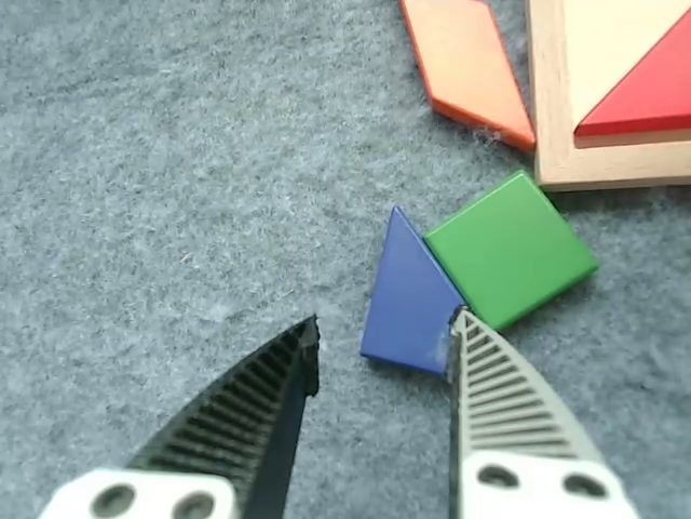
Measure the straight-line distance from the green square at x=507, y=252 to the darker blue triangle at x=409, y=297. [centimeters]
The distance is about 3.0 centimeters.
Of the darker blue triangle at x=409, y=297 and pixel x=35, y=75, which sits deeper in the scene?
Pixel x=35, y=75.
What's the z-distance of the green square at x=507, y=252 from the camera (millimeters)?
Approximately 137 millimeters.
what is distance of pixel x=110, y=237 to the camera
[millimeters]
I'd estimate 183 millimeters.
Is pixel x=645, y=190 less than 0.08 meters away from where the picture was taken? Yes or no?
no
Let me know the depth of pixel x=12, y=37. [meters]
Roughly 0.211 meters.
